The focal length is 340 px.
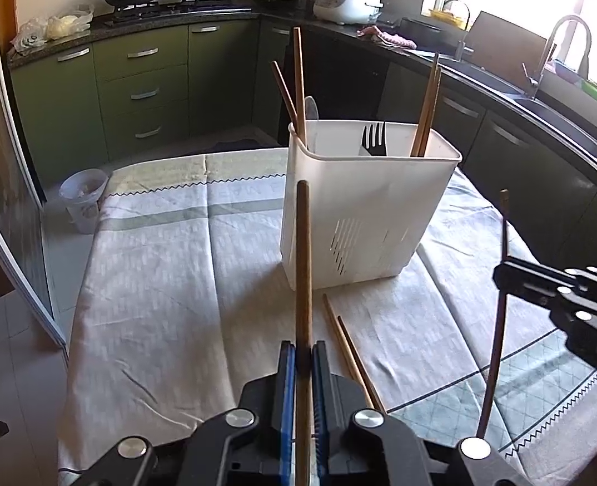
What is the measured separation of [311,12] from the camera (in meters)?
1.583

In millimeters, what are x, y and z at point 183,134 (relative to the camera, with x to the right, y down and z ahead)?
(-646, -621, 1798)

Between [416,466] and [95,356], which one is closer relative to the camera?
[416,466]

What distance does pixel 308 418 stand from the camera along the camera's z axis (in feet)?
0.399

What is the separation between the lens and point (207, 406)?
24.9 cm

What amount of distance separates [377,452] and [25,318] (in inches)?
56.64

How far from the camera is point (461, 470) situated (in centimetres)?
5.9

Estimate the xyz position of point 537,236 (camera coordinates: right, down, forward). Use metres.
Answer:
(0.725, -0.032, 0.856)

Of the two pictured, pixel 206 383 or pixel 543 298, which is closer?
pixel 543 298

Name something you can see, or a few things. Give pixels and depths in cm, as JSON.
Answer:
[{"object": "table", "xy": [170, 294], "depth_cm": 32.7}, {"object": "brown chopstick", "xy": [303, 260], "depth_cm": 13.9}, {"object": "white slotted utensil holder", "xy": [368, 203], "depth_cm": 27.8}, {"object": "black fork", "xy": [372, 142], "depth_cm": 30.5}]

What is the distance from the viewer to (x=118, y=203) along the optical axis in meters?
0.417

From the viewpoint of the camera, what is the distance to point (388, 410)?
26.5 cm

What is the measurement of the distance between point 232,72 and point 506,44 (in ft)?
4.585

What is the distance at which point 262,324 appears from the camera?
12.44 inches

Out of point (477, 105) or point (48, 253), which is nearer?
point (477, 105)

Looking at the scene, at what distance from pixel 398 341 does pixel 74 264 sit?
53.98 inches

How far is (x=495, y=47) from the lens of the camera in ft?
3.751

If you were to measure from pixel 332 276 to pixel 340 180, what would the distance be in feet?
0.403
